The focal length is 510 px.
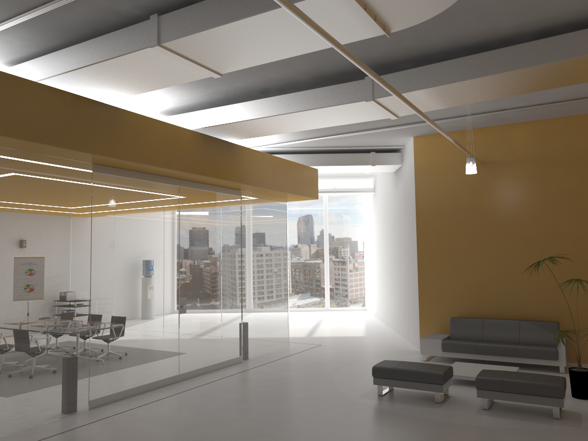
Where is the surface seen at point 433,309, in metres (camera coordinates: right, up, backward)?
(2.86, -1.82, -10.46)

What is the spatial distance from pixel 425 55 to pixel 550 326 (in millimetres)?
5518

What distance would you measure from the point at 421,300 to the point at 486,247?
171 centimetres

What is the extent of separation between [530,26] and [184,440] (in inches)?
235

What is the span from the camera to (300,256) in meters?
18.8

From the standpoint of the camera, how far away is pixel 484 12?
5.37 meters

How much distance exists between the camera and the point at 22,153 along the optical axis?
6.10m

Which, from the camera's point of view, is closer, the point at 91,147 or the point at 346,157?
the point at 91,147

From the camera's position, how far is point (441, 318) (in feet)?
34.0

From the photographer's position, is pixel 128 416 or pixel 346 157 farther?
pixel 346 157

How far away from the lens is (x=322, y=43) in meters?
5.14

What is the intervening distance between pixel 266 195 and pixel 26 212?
5.29m

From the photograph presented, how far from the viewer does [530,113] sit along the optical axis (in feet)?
30.3

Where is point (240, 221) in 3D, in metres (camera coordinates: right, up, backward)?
(-1.03, -0.03, -9.87)

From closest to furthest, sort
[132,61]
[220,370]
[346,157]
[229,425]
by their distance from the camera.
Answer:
[132,61] < [229,425] < [220,370] < [346,157]

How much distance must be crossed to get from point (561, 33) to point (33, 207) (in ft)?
21.6

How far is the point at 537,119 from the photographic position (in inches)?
378

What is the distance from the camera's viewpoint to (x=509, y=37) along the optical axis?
5984mm

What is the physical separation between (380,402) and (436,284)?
13.6ft

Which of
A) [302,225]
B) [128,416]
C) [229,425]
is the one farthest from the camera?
[302,225]

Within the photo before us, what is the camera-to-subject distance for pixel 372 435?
18.3 feet

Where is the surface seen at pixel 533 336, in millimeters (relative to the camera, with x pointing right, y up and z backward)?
(4264, -2073, -9079)

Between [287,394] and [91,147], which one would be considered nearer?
[91,147]
